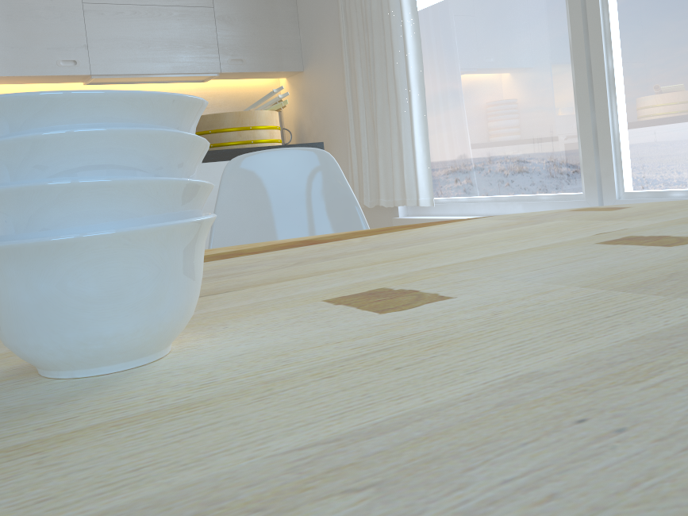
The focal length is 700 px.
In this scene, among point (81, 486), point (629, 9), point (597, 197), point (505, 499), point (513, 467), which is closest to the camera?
point (505, 499)

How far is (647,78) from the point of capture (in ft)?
8.60

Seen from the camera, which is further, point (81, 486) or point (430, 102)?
point (430, 102)

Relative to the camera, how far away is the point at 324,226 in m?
1.63

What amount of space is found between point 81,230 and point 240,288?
31cm

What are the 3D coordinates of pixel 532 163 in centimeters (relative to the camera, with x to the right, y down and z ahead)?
(87, -43, 320)

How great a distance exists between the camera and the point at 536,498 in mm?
209

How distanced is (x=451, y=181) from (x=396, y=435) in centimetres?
352

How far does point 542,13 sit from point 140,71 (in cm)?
240

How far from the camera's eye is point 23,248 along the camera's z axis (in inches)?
14.0

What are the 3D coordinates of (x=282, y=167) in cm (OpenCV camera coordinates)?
(-15, -21, 164)

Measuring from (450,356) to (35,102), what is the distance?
25 centimetres

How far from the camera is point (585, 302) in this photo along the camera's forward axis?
457mm

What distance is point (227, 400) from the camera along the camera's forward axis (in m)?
0.33

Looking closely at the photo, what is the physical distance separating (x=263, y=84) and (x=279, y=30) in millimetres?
492

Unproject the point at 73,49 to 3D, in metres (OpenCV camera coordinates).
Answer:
(-1.56, -1.20, 3.97)

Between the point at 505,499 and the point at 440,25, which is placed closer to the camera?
the point at 505,499

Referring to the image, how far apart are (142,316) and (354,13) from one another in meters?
3.85

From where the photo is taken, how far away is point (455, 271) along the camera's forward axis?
645mm

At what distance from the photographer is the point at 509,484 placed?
22cm

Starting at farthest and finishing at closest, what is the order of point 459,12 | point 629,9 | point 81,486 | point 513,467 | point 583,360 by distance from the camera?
point 459,12, point 629,9, point 583,360, point 81,486, point 513,467

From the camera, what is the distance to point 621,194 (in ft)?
9.17

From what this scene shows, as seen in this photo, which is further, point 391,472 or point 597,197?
point 597,197
